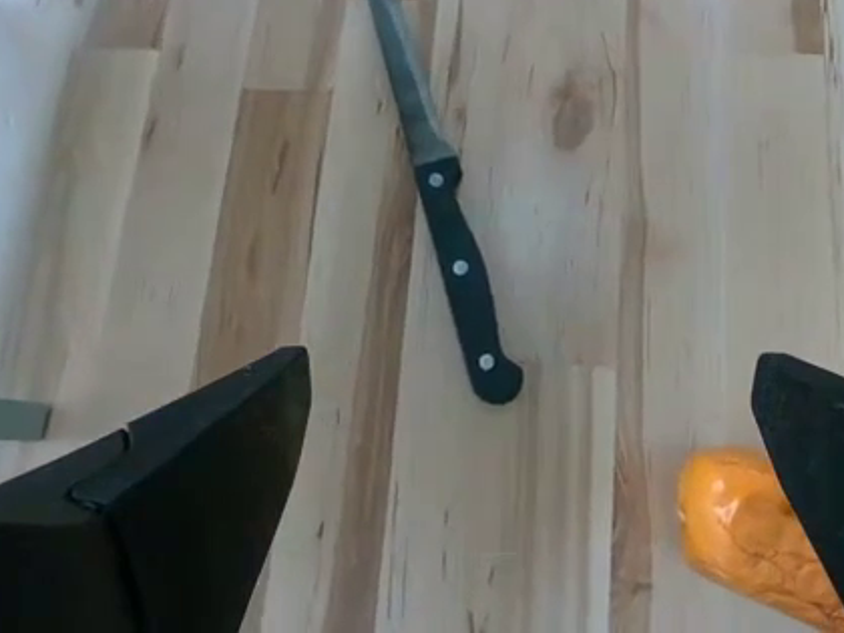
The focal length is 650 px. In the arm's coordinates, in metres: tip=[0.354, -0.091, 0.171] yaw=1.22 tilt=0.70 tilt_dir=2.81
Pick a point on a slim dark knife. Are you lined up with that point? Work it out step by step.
Slim dark knife: pixel (443, 240)
Spot straight below the gripper: (508, 462)
Gap right in the image ≈ -0.026 m
Gap up in the image ≈ 0.088 m
Image right, in the arm's axes = (cos(yaw), sin(yaw)) = (cos(1.22), sin(1.22)) = (0.344, 0.939)
Image up, in the arm's axes = (-sin(yaw), cos(yaw)) = (-0.939, 0.344)
Move = gap right × image right + gap up × image up = -0.026 × (0.344, 0.939) + 0.088 × (-0.939, 0.344) = (-0.092, 0.006) m
Target = tip + move = (0.354, -0.091) + (-0.092, 0.006) = (0.262, -0.085) m
Distance to move = √((-0.092)² + 0.006²) = 0.092 m
Lined up (within 0.02 m)? 0.092 ≥ 0.02, so no
